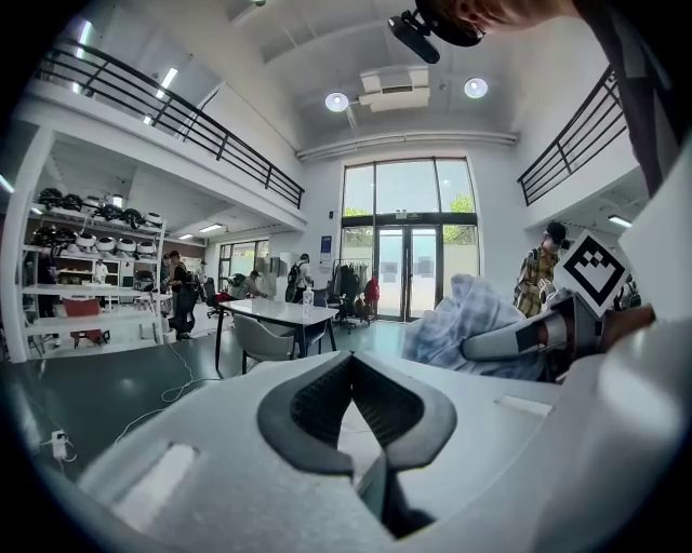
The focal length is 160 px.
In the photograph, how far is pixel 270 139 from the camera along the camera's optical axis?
2.46 m

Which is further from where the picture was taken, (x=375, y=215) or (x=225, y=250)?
(x=225, y=250)

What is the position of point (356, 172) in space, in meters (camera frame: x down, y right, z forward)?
(-2.163, 0.186, 3.189)

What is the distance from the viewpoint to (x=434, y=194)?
109.02 inches

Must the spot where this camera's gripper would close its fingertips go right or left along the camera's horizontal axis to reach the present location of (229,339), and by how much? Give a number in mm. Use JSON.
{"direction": "left", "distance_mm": 1672}

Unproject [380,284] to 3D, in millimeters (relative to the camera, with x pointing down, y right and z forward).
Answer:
(230, 624, 3097)

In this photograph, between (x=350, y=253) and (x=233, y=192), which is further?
(x=350, y=253)

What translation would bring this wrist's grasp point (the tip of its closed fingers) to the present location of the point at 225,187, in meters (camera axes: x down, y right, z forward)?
(-1.296, -1.781, 1.780)

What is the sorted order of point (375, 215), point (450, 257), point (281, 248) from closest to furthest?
point (450, 257) < point (375, 215) < point (281, 248)

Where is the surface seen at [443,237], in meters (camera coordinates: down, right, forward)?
(-0.662, 1.784, 2.744)

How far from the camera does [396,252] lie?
3.04m

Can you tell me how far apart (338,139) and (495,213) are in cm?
331.7

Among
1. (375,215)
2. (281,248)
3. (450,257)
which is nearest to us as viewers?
(450,257)

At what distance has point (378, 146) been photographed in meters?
2.80

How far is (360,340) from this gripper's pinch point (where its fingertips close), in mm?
2454

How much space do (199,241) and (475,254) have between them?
668.0 cm

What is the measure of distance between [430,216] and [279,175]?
3023 millimetres

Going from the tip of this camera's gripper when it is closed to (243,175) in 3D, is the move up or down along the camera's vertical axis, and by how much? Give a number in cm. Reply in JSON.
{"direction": "up", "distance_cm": 159.1}

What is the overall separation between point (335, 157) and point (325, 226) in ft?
5.24

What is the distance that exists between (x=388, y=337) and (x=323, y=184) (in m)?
3.25

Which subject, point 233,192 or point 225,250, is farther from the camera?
point 225,250

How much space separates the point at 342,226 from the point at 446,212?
6.674 ft

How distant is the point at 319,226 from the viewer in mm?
3232

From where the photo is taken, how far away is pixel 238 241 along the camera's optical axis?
11.993 ft

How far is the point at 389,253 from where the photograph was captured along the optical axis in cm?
306.2

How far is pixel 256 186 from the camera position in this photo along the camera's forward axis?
91.86 inches

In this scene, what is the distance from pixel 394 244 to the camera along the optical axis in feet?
10.01
